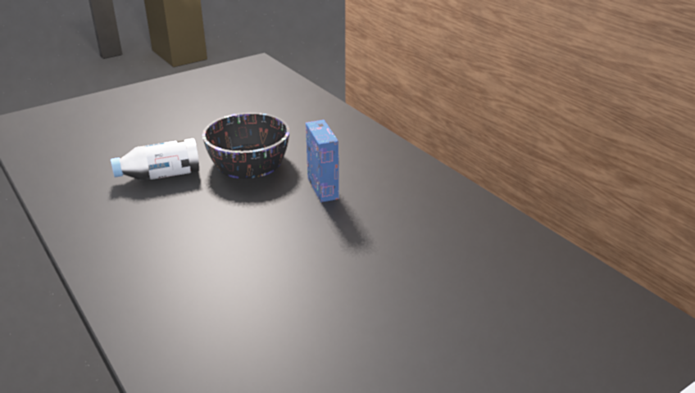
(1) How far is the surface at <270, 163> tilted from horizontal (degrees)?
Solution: 72°
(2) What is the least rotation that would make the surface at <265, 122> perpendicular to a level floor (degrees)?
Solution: 9°
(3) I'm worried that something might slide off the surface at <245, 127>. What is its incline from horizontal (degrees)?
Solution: 76°
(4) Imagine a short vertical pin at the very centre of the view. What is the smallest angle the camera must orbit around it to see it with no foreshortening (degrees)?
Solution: 33°
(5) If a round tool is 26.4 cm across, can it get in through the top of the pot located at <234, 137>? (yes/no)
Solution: No
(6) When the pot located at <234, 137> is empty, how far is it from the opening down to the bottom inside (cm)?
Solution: 5.3 cm
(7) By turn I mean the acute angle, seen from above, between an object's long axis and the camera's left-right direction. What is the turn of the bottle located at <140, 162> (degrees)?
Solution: 19°
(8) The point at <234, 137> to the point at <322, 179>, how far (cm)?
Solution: 24.2 cm
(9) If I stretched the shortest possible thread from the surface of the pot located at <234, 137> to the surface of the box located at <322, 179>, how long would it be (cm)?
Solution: 4.6 cm
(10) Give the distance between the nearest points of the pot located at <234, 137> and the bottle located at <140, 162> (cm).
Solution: 1.4 cm
